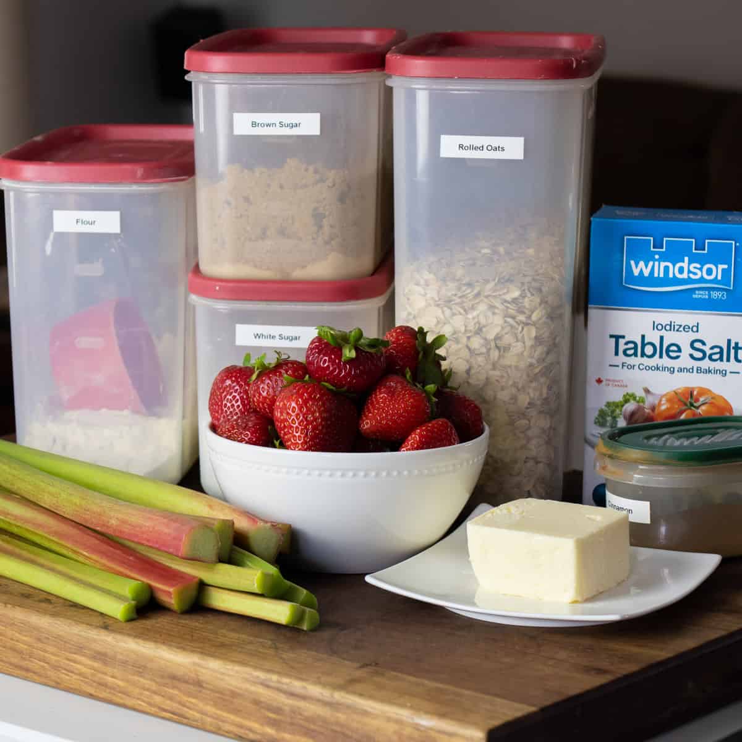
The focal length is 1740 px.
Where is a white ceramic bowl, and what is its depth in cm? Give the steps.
Location: (351, 498)
Endpoints: (222, 491), (464, 502)
Size in pixels = sqrt((464 - 222)**2 + (502 - 491)**2) = 242 px
True size ~ 12.8 cm
Depth = focal length * true size / size in pixels = 1740 * 12.8 / 242 = 92.0 cm
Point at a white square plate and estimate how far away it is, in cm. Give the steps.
Location: (481, 605)
Endpoints: (366, 579), (695, 587)
Size in pixels = sqrt((695 - 366)**2 + (587 - 579)**2) = 329 px
True size ~ 16.6 cm
Depth = focal length * true size / size in pixels = 1740 * 16.6 / 329 = 87.8 cm
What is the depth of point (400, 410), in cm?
91.2
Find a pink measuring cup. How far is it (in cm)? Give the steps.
Location: (107, 360)
Endpoints: (62, 321), (157, 405)
Size in pixels = sqrt((157 - 62)**2 + (405 - 321)**2) = 127 px
True size ~ 7.9 cm
Depth = focal length * true size / size in pixels = 1740 * 7.9 / 127 = 108.2 cm
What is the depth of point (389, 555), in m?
0.936
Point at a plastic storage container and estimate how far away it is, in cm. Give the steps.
Location: (498, 226)
Endpoints: (483, 33), (516, 496)
Size in pixels = sqrt((516 - 483)**2 + (496 - 33)**2) = 464 px
True size ~ 26.8 cm
Depth = focal length * true size / size in pixels = 1740 * 26.8 / 464 = 100.5 cm
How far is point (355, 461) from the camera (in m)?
0.904
